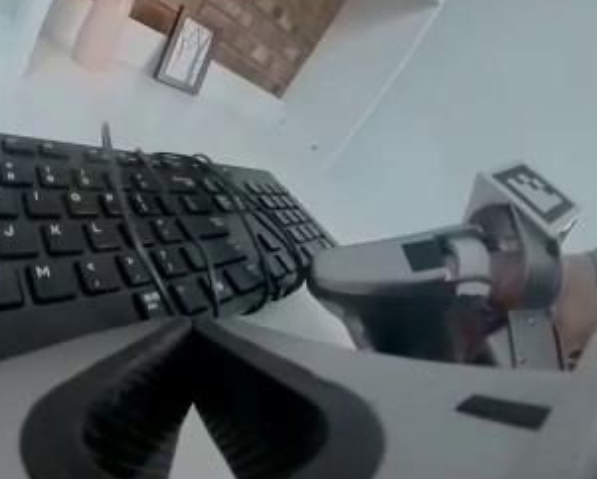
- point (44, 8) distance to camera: 13 cm
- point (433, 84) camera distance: 64 cm
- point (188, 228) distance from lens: 16 cm
